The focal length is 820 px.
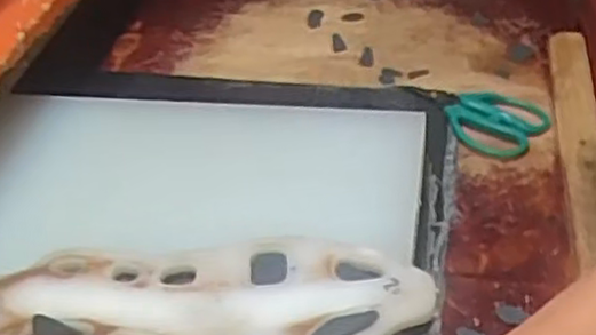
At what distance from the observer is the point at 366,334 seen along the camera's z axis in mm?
472

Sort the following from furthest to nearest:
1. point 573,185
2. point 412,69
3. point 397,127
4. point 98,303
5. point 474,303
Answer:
point 412,69
point 397,127
point 573,185
point 474,303
point 98,303

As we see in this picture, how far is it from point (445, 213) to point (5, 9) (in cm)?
39.0

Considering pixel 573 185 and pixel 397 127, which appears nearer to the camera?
pixel 573 185

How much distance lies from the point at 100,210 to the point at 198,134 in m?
0.12

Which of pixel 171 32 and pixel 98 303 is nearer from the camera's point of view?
pixel 98 303

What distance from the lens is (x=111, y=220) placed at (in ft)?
2.52

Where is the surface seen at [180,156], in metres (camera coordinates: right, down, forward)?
(-0.106, -0.010, 0.748)

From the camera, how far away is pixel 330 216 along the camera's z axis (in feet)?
2.48

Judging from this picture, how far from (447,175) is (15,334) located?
37.1 centimetres

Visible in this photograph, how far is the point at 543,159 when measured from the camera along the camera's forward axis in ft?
2.31

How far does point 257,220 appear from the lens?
766mm

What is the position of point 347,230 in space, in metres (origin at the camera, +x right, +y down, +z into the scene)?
(0.046, 0.059, 0.759)

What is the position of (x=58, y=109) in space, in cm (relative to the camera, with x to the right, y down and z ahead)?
(-21.2, -5.1, 74.2)

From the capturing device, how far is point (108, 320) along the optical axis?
497 mm

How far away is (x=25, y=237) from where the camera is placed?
77.6 centimetres

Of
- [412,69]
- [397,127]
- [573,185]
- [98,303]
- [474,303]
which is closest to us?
[98,303]

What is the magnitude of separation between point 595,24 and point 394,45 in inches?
33.78

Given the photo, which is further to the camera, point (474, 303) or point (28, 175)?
point (28, 175)

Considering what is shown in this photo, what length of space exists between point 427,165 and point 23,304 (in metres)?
0.35

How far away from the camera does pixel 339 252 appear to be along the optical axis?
1.734ft

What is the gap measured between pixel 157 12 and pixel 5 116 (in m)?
0.26

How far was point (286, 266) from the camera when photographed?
0.53 metres
